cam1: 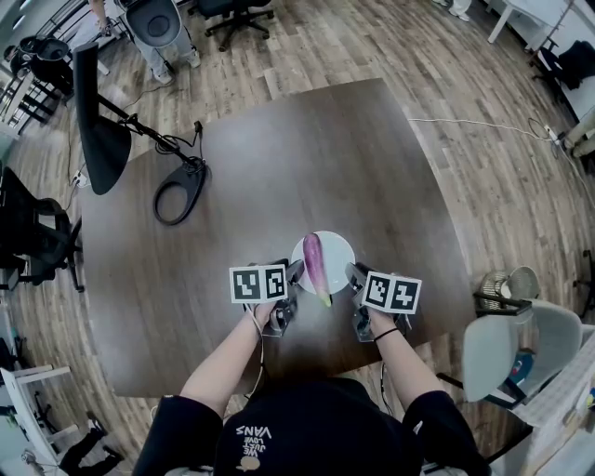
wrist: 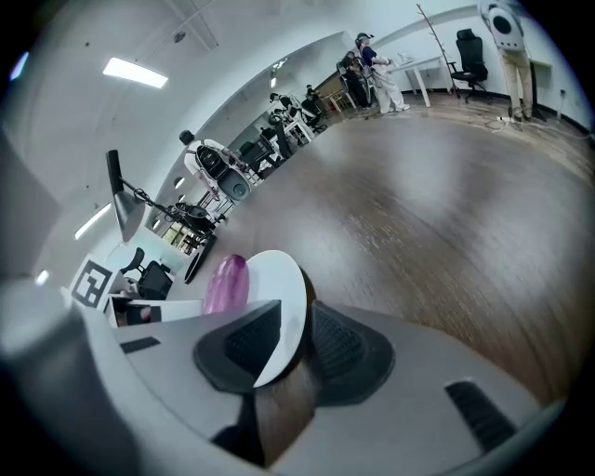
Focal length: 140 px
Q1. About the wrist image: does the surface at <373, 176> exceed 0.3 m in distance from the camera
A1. No

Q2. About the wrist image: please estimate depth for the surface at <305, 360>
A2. About 0.087 m

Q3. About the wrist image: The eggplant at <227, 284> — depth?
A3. About 0.154 m

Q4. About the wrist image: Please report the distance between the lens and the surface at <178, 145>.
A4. About 2.343 m

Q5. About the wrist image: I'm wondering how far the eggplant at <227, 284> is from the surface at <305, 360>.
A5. About 0.118 m

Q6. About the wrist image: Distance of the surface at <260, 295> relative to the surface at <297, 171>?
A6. About 0.317 m

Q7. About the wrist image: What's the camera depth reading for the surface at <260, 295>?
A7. About 0.154 m

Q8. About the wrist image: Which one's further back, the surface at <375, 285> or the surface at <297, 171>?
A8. The surface at <297, 171>

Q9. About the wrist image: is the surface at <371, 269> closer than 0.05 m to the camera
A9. No

